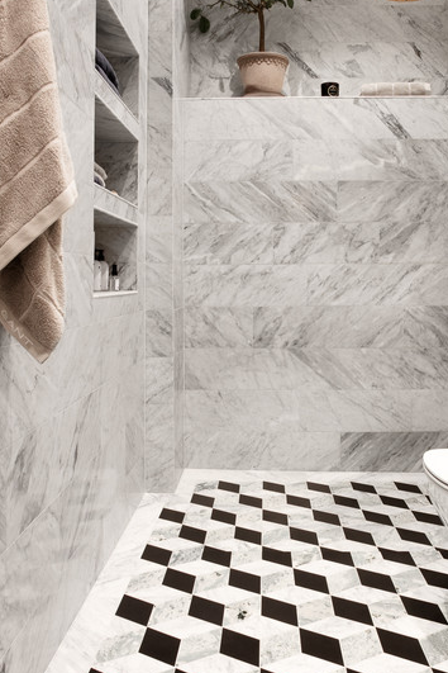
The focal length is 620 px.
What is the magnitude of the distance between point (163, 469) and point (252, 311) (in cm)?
84

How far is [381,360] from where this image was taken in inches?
118

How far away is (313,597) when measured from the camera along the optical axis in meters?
1.88

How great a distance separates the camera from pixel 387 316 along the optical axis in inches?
117

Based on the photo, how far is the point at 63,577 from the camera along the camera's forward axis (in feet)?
5.47

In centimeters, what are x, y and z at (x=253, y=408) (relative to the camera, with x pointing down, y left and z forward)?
(34, -15, 307)

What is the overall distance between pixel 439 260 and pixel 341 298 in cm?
51

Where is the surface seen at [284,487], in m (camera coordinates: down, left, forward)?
(0.66, -0.28, 2.85)

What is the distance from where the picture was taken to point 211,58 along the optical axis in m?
3.33

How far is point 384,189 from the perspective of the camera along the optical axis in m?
2.91

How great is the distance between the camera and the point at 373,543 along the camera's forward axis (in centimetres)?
224

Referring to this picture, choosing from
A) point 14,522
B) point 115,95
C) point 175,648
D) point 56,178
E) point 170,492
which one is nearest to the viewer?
point 56,178

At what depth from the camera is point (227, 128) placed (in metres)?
2.93

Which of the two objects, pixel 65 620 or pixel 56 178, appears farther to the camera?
pixel 65 620

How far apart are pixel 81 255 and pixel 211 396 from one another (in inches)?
58.7

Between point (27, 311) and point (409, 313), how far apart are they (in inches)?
87.2

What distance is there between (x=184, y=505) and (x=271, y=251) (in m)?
1.21

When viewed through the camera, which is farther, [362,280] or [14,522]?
[362,280]

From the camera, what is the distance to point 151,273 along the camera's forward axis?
264 cm

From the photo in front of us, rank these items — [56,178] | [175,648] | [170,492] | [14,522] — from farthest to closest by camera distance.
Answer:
[170,492]
[175,648]
[14,522]
[56,178]

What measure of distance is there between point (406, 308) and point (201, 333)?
1.01 m

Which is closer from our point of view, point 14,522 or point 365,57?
point 14,522

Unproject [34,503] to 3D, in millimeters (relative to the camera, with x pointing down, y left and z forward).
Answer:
(362, 415, 1447)
